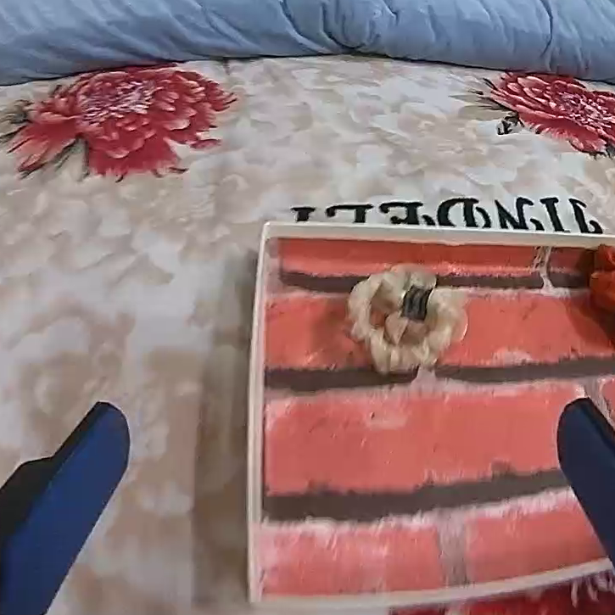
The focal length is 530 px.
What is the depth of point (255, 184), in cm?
44.2
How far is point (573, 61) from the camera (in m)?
0.70
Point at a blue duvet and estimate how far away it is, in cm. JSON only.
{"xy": [31, 13], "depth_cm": 56.0}
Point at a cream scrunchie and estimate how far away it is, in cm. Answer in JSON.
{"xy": [404, 342], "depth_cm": 30.1}
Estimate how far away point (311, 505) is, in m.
0.24
